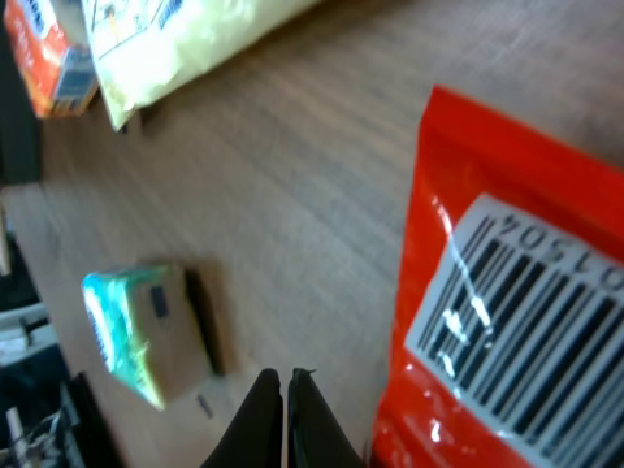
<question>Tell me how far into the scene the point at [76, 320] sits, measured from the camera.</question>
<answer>36.9 cm</answer>
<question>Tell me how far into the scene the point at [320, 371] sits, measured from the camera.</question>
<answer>12.3 cm</answer>
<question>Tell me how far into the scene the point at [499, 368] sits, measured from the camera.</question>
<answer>6.0 cm</answer>
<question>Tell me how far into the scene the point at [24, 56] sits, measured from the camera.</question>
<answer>19.3 cm</answer>
